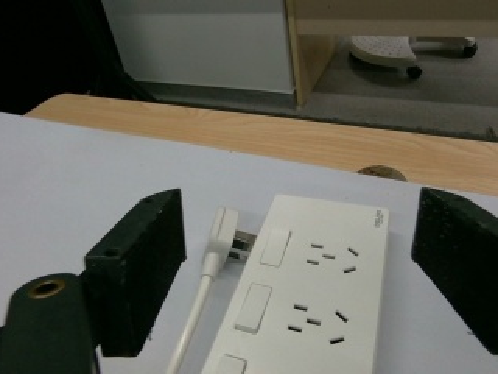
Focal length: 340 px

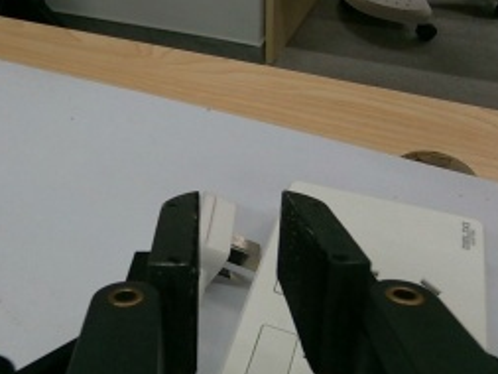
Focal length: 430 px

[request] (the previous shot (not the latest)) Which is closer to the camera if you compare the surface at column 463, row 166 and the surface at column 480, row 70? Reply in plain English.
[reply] The surface at column 463, row 166 is closest.
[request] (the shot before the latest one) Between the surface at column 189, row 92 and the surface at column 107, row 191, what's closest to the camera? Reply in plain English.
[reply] the surface at column 107, row 191
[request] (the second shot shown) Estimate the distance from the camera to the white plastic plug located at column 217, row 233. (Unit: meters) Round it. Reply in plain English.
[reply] It's about 0.18 metres away.
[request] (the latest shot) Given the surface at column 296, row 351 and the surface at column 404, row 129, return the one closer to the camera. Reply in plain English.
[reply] I'd say the surface at column 296, row 351.
